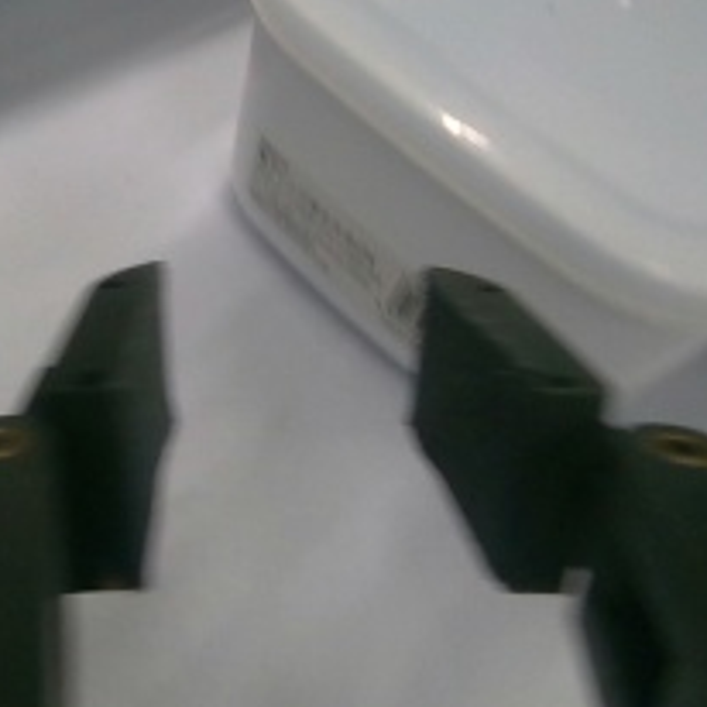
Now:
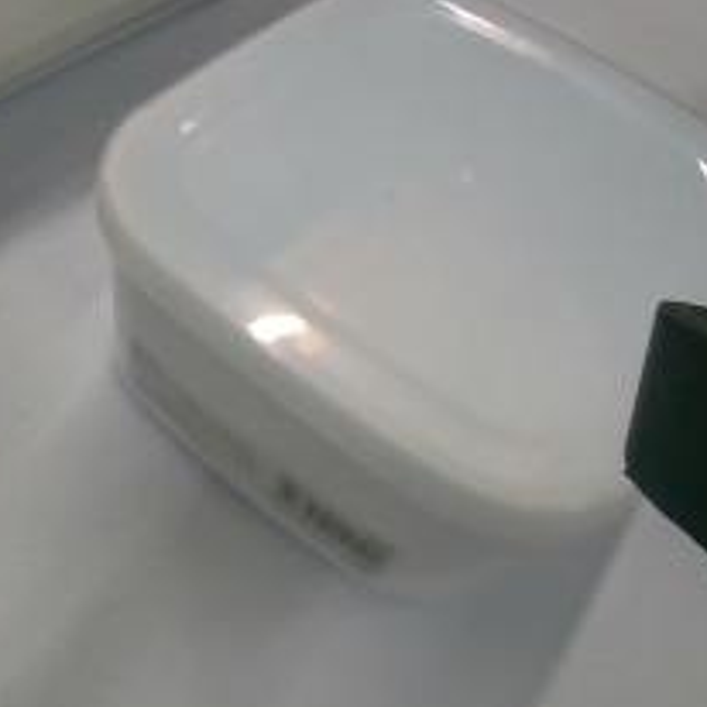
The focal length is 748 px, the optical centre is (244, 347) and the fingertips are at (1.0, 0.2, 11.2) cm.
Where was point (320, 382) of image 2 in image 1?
[482, 152]
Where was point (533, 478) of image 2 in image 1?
[704, 264]
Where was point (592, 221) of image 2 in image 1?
out of view
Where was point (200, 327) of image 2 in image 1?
[354, 96]
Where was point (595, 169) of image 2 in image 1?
out of view
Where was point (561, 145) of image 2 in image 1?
out of view
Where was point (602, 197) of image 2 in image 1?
out of view
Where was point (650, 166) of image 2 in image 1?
out of view
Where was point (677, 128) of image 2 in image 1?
out of view
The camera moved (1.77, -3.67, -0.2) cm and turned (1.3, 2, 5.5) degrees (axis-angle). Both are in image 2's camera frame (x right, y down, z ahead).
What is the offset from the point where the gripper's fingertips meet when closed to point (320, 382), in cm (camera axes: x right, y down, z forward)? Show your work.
Match in image 1: (482, 152)
Lens distortion: small
Corrected for the turn = (482, 152) rotated by (-1.3, -2, -5.5) degrees = (434, 152)
Shift in y = 152 - 382 = -230 px
Pixels from centre = 152 - 347 = -195 px
Depth = (focal length * move down - pixels from centre * move ahead) / shift = (748 * (-3.67) - (-195) * (-0.2)) / (-230) = (-2745.16 - 39) / (-230) = -2784.16 / (-230) = 12.1 cm
Right of the camera = (x - centre x) * depth / focal length = (320 - 244) * 12.1 / 748 = 1.2 cm
Down from the camera = (y - centre y) * depth / focal length = (382 - 347) * 12.1 / 748 = 0.6 cm
From the fingertips = (right, down, depth) - fingertips = (1.2, 0.6, 12.1) - (1.0, 0.2, 11.2) = (0.2, 0.4, 0.9) cm
If I closed now, would that point be between the fingertips? maybe
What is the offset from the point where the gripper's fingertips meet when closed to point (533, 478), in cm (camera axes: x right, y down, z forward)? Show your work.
Match in image 1: (704, 264)
Lens distortion: small
Corrected for the turn = (704, 264) rotated by (-1.3, -2, -5.5) degrees = (659, 241)
Shift in y = 241 - 478 = -237 px
Pixels from centre = 241 - 347 = -106 px
Depth = (focal length * move down - pixels from centre * move ahead) / shift = (748 * (-3.67) - (-106) * (-0.2)) / (-237) = (-2745.16 - 21.2) / (-237) = -2766.36 / (-237) = 11.7 cm
Right of the camera = (x - centre x) * depth / focal length = (533 - 244) * 11.7 / 748 = 4.5 cm
Down from the camera = (y - centre y) * depth / focal length = (478 - 347) * 11.7 / 748 = 2.0 cm
From the fingertips = (right, down, depth) - fingertips = (4.5, 2.0, 11.7) - (1.0, 0.2, 11.2) = (3.5, 1.8, 0.5) cm
If I closed now, would that point be between the fingertips? no
